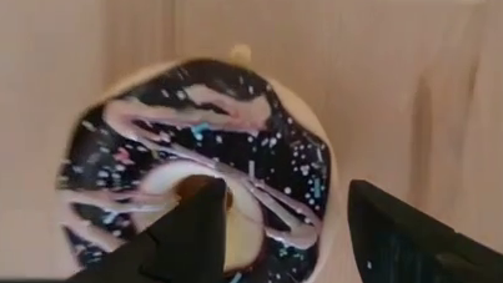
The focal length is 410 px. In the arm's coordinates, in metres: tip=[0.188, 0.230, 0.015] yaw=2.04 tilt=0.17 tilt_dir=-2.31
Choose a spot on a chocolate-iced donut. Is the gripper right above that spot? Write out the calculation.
Chocolate-iced donut: at (195, 122)
Where the gripper would land: (293, 205)
Offset right in the image ~ -0.026 m
Offset up in the image ~ 0.022 m
Image right, in the arm's axes = (cos(yaw), sin(yaw)) = (cos(2.04), sin(2.04)) = (-0.452, 0.892)
Image up, in the arm's axes = (-sin(yaw), cos(yaw)) = (-0.892, -0.452)
Move = offset right * image right + offset up * image up = -0.026 * (-0.452, 0.892) + 0.022 * (-0.892, -0.452) = (-0.008, -0.033) m
Target = tip + move = (0.188, 0.230) + (-0.008, -0.033) = (0.180, 0.197) m
Length of the move = sqrt((-0.008)**2 + (-0.033)**2) = 0.034 m
Lined up (within 0.02 m)? 0.034 >= 0.02, so no
